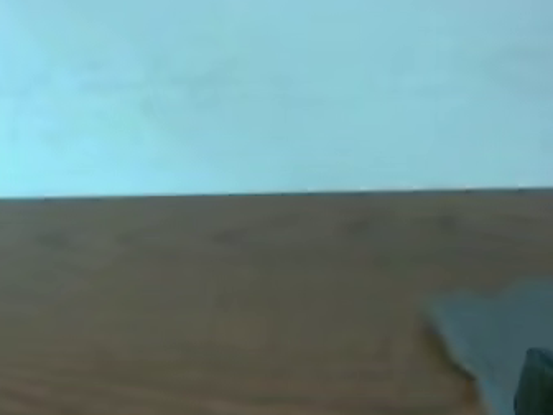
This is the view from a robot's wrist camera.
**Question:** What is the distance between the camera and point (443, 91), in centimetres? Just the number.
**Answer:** 56.3

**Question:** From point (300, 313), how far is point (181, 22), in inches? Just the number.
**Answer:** 13.0

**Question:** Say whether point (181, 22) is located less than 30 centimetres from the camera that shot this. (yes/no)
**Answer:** no

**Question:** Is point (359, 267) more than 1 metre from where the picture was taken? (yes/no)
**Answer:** no

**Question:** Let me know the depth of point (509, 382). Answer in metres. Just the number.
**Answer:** 0.346

